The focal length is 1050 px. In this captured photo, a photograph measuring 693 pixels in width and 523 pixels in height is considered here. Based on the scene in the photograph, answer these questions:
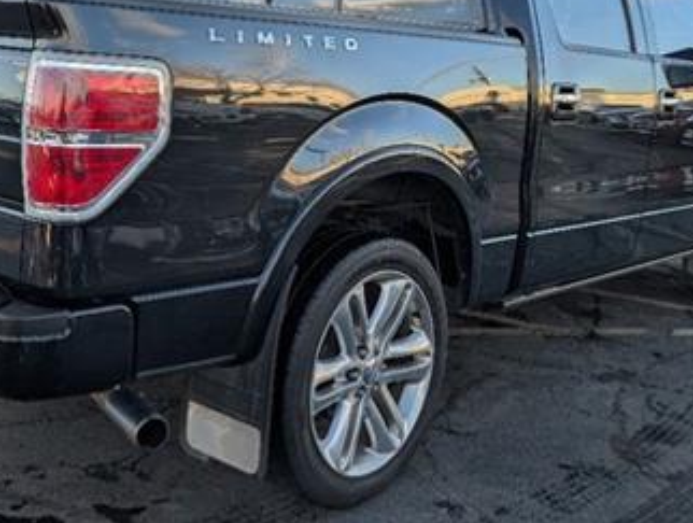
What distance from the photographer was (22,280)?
2.61 m

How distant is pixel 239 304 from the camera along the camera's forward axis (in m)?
3.00

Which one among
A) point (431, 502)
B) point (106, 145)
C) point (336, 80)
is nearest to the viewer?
point (106, 145)

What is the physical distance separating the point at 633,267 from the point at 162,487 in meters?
2.67

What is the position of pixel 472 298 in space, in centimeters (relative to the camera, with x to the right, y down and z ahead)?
(47, 13, 408)

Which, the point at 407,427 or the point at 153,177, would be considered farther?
the point at 407,427

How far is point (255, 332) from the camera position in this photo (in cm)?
310

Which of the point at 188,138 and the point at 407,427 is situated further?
the point at 407,427

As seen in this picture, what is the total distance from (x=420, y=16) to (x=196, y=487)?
199 cm

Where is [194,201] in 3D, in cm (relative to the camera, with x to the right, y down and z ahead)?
(-40, -16, 278)

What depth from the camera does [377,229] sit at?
12.1 ft

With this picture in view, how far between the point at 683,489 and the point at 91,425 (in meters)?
2.21

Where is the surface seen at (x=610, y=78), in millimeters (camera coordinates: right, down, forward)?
(1118, -785, 4605)

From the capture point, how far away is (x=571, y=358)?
5433 millimetres

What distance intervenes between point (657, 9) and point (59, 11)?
11.6 ft

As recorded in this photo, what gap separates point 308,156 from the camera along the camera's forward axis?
311 cm

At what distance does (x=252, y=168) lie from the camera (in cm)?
293

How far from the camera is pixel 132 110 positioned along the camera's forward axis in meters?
2.56

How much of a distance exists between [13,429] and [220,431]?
1.15 meters

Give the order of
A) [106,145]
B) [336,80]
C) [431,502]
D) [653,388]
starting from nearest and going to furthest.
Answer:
[106,145]
[336,80]
[431,502]
[653,388]

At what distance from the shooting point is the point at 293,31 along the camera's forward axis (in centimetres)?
302

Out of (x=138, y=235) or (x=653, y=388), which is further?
(x=653, y=388)

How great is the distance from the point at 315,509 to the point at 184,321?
1064 mm
